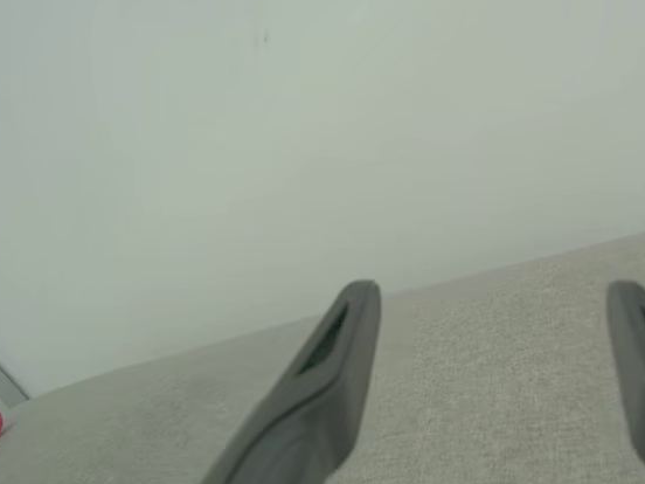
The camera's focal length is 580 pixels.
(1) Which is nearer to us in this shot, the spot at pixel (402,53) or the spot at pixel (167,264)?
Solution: the spot at pixel (402,53)
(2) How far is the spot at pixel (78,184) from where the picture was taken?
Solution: 818 mm
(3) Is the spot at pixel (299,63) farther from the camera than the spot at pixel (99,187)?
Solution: no
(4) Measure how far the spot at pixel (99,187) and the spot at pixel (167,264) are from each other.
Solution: 123 mm
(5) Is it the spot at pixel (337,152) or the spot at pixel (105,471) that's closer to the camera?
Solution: the spot at pixel (105,471)
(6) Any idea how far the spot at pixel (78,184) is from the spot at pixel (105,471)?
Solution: 451 mm
